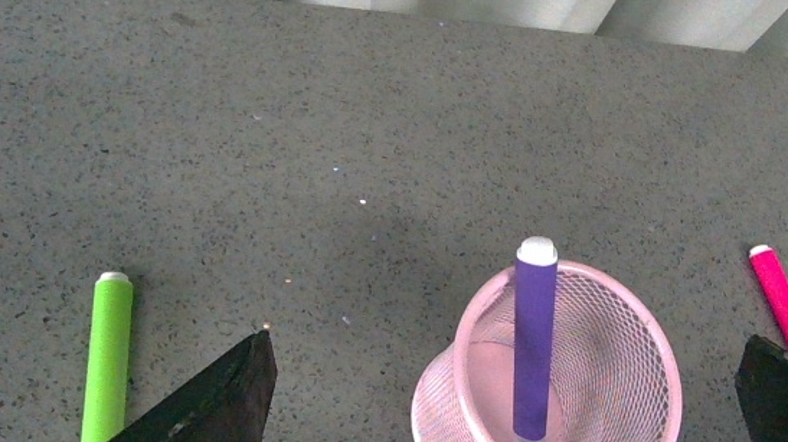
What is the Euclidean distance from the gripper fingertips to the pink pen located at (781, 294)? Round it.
approximately 0.34 metres
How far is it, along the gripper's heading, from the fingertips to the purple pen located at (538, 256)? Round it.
approximately 0.10 metres
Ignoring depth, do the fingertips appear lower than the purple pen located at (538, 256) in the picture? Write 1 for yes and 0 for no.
1
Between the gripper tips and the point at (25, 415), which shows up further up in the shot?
the gripper tips
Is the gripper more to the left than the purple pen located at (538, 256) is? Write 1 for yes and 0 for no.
1
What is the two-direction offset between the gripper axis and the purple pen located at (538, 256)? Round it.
right: 0.02 metres, then down: 0.04 metres
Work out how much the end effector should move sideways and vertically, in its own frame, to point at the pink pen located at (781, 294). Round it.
right: 0.21 metres, then down: 0.15 metres
